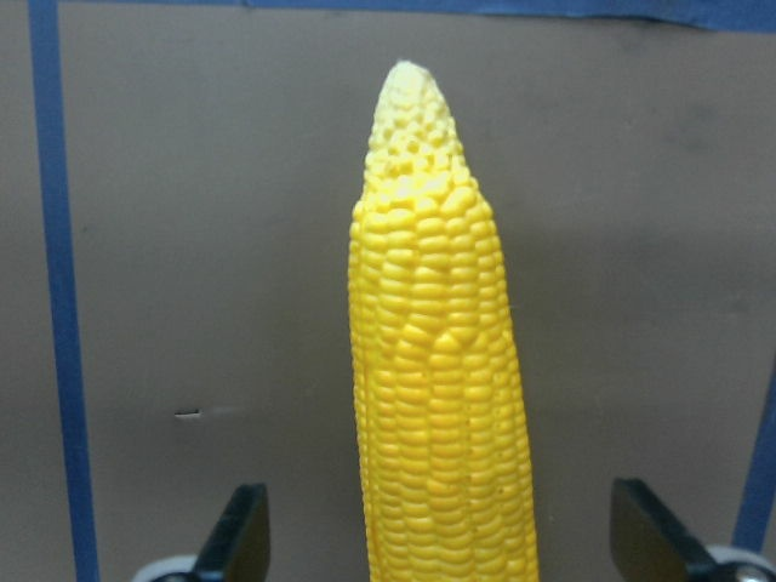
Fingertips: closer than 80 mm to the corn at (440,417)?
Yes.
